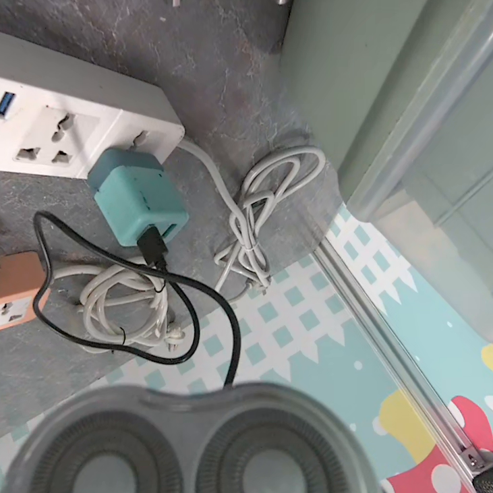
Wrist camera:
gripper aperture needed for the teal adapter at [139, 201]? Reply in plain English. The real-world width of the teal adapter at [139, 201] is close to 1.6 inches.
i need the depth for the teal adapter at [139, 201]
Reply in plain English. The teal adapter at [139, 201] appears at a camera distance of 9.1 inches.
